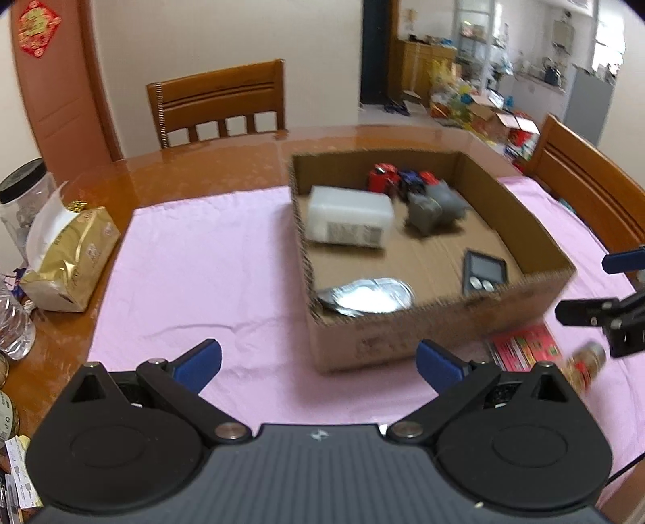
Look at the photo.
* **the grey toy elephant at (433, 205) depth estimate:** 30.0 centimetres
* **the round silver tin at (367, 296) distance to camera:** 25.3 centimetres
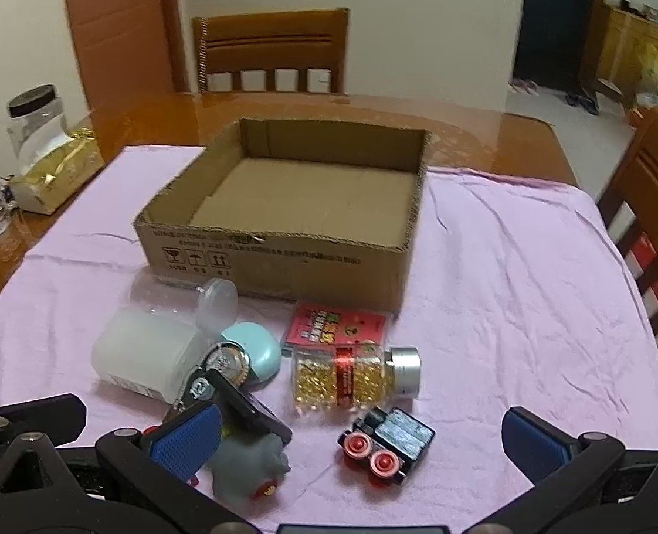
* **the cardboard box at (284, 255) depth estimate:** 35.9 centimetres
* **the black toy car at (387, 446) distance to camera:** 26.7 centimetres
